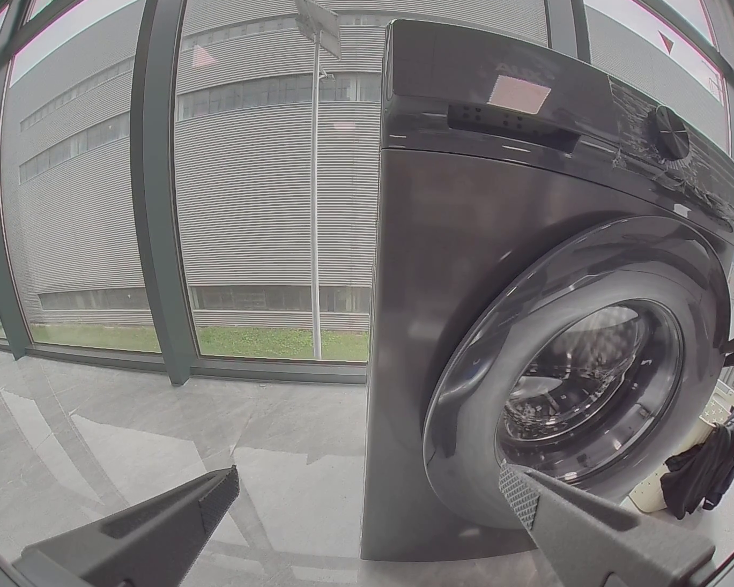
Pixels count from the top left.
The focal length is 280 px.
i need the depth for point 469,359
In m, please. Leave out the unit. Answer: 0.232
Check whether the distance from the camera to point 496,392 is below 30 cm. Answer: Yes.
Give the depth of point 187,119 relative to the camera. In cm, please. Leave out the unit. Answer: 84.0
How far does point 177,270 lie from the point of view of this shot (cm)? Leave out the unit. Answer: 97.8
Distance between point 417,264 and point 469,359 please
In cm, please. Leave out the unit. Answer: 9.5
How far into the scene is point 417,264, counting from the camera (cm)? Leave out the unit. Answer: 24.2
